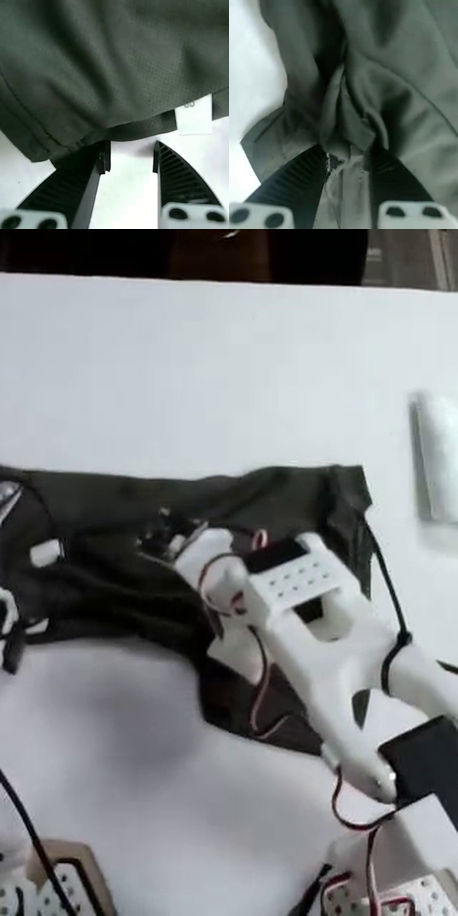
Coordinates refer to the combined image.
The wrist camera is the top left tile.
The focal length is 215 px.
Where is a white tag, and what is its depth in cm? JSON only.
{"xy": [194, 115], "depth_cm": 10.7}
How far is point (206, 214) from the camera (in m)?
0.074
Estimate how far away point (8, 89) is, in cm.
9.9
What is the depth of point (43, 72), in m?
0.097
